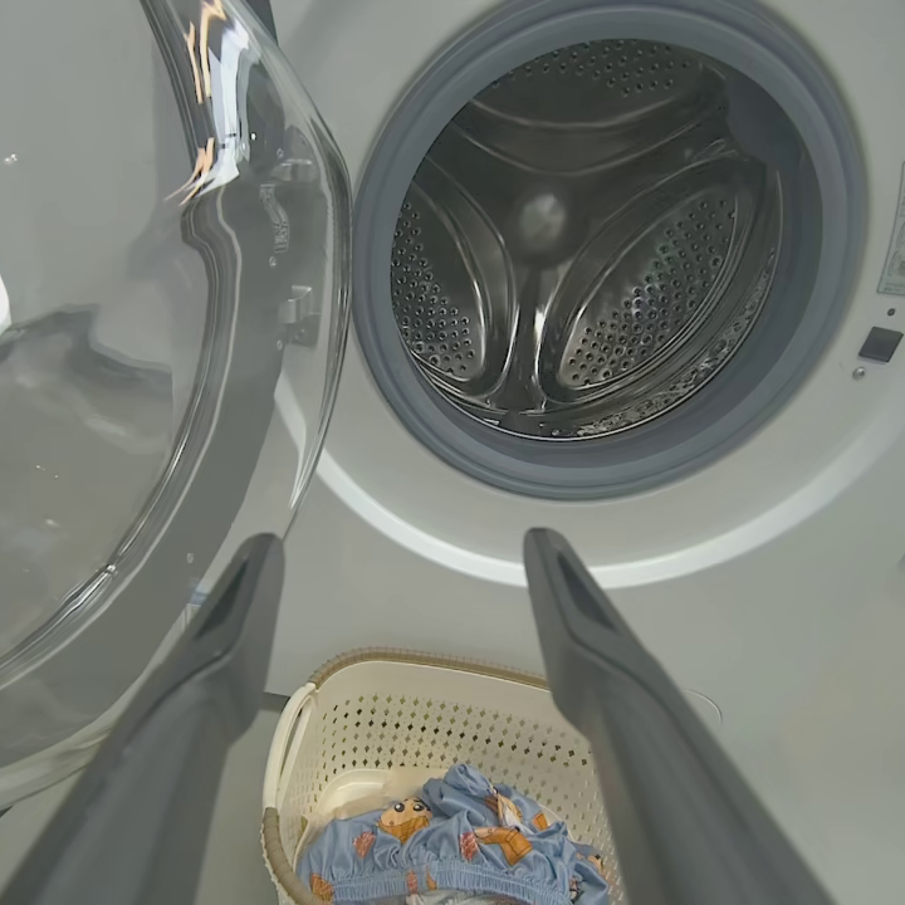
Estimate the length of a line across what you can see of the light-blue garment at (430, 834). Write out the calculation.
Physical size ≈ 17.1 cm
Endpoints: (321, 834), (567, 834)
Apparent size = 567 − 321 = 246 px
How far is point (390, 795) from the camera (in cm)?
47.4
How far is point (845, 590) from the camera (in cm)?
41.1
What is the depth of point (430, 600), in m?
0.45
